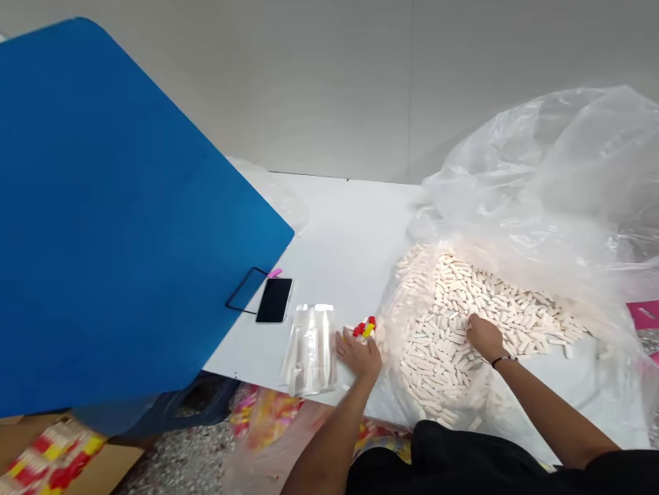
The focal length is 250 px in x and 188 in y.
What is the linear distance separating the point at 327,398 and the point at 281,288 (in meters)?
0.379

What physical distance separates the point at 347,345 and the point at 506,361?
321mm

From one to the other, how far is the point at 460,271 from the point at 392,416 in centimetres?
47.6

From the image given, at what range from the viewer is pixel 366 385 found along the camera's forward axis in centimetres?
44.0

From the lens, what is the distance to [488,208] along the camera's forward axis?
61.0 cm

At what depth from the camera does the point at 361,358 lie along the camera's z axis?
1.647 feet

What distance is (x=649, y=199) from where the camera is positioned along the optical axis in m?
0.377

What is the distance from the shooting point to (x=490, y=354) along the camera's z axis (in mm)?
400

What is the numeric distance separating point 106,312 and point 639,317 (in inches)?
62.22

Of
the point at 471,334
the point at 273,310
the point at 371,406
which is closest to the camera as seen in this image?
the point at 471,334

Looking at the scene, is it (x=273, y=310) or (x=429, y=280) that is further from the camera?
(x=273, y=310)

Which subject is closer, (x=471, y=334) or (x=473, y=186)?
(x=471, y=334)

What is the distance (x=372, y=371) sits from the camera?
478 mm

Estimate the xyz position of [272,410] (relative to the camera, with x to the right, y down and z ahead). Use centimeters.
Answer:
(-21.9, 84.5, 98.5)

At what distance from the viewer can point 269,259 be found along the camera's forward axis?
0.792m

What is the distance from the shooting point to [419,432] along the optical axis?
38.5 centimetres

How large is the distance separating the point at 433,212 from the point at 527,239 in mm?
310

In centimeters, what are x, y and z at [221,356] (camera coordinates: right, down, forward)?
(-27.1, 37.5, 69.1)

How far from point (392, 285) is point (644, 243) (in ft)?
1.857

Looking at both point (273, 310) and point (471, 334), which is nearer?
point (471, 334)

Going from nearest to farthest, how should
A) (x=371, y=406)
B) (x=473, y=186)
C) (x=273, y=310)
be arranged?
(x=371, y=406)
(x=473, y=186)
(x=273, y=310)

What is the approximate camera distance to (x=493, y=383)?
464 millimetres

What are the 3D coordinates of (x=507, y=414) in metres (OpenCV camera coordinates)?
(0.366, 0.462, 0.427)
